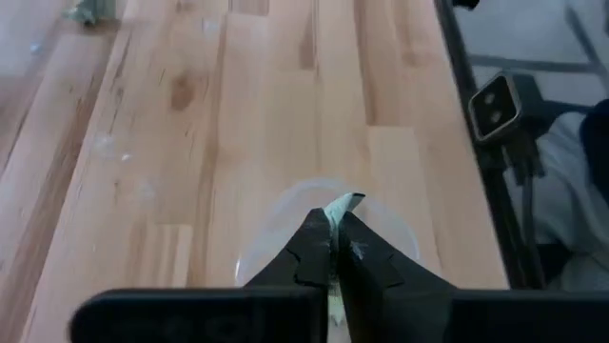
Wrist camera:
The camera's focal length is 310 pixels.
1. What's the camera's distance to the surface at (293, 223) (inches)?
About 8.7 inches.
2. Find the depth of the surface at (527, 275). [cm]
Estimated at 22.4 centimetres.
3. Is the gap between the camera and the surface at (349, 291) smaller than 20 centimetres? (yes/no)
Yes
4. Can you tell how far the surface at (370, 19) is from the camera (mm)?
Somewhere near 317 millimetres.
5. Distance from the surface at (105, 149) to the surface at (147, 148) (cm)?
It comes to 3.0 centimetres.
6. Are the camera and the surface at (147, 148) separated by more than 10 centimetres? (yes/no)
Yes
